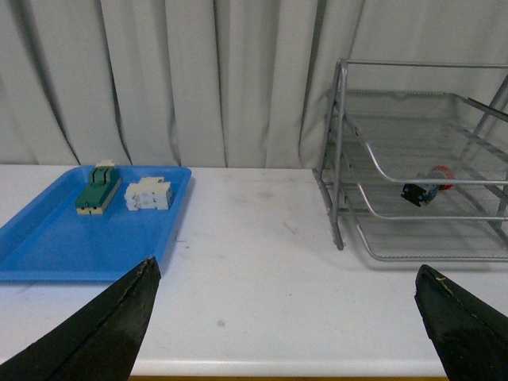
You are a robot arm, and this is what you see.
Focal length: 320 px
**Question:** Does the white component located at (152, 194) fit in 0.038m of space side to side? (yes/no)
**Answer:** No

